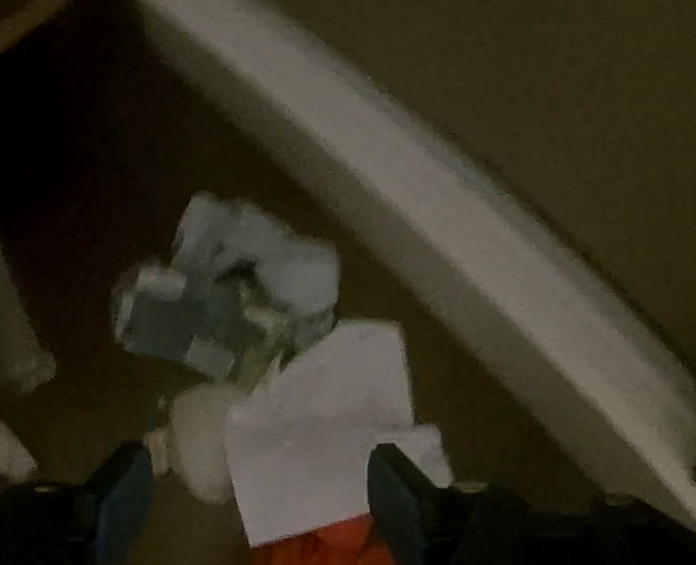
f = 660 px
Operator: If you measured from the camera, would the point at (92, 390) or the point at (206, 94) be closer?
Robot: the point at (92, 390)
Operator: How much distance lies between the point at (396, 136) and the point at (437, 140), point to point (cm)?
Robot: 2.7cm
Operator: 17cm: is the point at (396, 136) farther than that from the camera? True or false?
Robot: true
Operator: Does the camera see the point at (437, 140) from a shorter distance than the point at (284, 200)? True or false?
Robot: true
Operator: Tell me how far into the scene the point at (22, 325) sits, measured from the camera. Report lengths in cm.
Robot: 45.9cm
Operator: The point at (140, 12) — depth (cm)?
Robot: 49.4cm
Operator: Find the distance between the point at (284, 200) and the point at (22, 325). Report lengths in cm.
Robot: 22.4cm
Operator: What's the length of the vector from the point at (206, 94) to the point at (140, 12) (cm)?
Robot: 9.1cm
